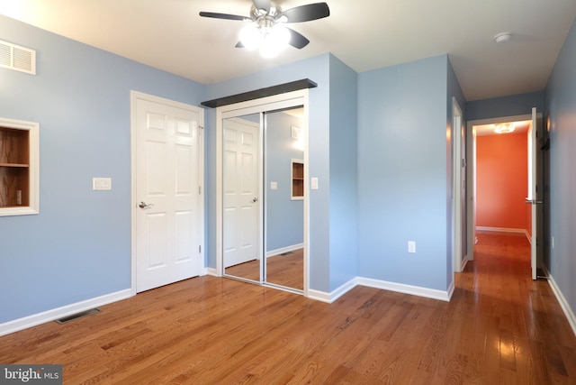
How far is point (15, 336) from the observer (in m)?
2.30

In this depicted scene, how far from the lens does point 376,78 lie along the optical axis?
342 cm

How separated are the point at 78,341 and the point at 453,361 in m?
2.57

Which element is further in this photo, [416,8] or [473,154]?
[473,154]

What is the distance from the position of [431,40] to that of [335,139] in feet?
3.89

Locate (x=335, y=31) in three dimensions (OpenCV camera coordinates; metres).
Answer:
(0.39, -1.34, 2.58)

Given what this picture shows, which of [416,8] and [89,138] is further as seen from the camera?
[89,138]

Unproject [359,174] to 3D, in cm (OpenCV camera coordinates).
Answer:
(81, -20, 353)

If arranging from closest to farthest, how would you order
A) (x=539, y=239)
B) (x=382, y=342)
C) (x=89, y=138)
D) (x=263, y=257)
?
(x=382, y=342)
(x=89, y=138)
(x=263, y=257)
(x=539, y=239)

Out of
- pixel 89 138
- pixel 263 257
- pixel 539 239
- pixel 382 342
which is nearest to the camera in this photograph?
pixel 382 342

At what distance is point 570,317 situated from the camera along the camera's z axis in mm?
2514

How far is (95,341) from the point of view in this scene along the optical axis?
7.34 feet

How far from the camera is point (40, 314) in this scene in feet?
8.27

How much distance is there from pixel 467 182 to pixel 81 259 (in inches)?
202

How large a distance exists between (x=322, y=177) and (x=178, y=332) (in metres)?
1.81

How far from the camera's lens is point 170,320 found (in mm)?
2588

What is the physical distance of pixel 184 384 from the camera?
174 cm

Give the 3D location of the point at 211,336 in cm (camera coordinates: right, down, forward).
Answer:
(-57, 107, 231)

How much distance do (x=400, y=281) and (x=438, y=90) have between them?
1.97 m

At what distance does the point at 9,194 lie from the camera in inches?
98.7

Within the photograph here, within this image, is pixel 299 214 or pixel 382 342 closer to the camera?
pixel 382 342

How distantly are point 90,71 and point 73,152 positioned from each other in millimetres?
772

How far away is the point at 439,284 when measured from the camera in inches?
120
